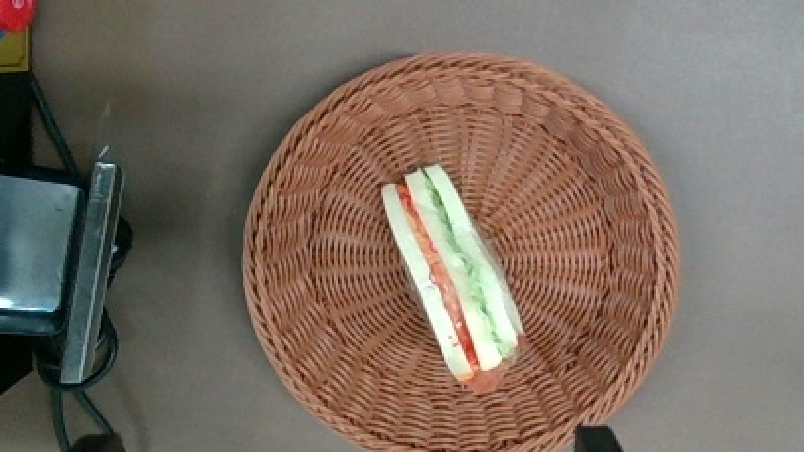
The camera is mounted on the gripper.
In a largest-first ranking, would it be wrong to place the sandwich located at (453, 267) behind the basket located at (562, 188)? Answer: No
Which would hide a smaller part of the camera image when carried close to the lens, the basket located at (562, 188) or the sandwich located at (453, 267)? Answer: The sandwich
